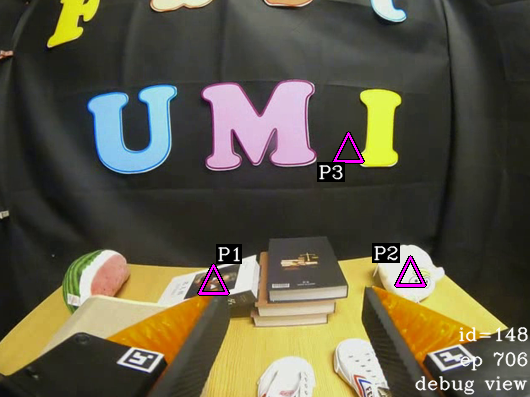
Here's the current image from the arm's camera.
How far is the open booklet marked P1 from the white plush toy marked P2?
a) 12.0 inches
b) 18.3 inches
b
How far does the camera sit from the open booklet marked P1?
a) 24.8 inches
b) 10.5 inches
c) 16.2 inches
a
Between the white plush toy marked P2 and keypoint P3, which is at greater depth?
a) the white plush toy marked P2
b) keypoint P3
b
